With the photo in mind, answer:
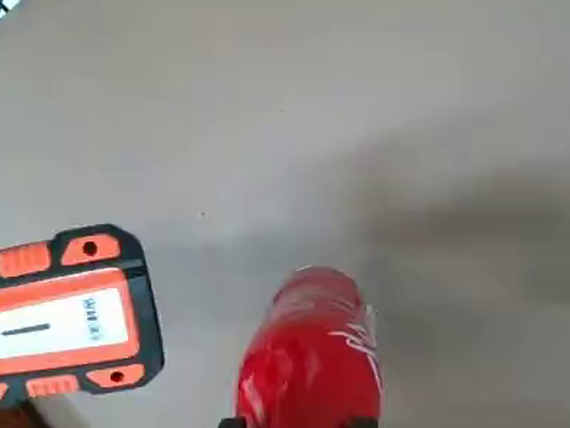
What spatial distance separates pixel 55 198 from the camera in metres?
0.716

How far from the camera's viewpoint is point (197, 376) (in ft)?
1.979

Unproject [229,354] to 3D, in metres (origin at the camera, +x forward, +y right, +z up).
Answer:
(0.569, -0.056, -0.142)

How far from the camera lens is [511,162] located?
1.227 ft

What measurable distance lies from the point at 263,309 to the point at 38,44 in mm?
425

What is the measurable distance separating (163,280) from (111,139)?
0.164 m

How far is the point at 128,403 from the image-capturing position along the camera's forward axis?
0.688 m

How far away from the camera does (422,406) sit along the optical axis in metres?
0.439

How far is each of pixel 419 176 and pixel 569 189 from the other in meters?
0.106

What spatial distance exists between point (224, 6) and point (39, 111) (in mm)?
319

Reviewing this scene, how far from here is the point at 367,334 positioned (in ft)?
0.683

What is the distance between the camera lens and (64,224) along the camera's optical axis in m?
0.713

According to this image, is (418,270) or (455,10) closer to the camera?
(455,10)

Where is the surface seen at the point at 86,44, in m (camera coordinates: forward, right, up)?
(0.638, -0.213, 0.183)

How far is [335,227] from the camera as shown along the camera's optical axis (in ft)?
1.539

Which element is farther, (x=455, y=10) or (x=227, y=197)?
(x=227, y=197)

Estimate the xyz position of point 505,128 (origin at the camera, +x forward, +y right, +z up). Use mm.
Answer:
(374, 150, 58)

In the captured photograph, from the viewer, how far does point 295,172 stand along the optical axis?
1.598 ft

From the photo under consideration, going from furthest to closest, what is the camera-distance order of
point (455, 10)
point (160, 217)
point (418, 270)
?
1. point (160, 217)
2. point (418, 270)
3. point (455, 10)

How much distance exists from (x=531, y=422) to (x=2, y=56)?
730 mm

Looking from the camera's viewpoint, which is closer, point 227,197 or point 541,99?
point 541,99

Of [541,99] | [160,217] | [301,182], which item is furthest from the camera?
[160,217]

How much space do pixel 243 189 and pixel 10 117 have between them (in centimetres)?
39.8
